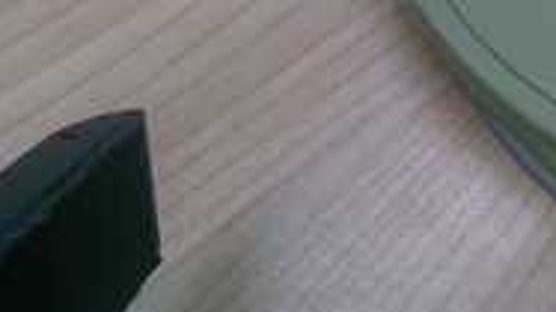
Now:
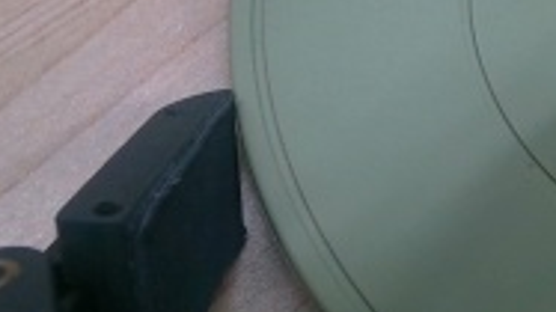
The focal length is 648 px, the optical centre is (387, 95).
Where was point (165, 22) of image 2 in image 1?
out of view
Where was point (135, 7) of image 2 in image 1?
out of view
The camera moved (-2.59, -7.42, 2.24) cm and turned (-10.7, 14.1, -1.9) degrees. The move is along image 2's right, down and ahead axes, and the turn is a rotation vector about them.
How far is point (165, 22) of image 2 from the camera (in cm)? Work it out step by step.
In image 1: out of view, so can't triangulate
Estimated depth ≈ 11.5 cm
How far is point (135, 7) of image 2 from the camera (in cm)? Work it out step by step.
In image 1: out of view, so can't triangulate
Estimated depth ≈ 11.5 cm
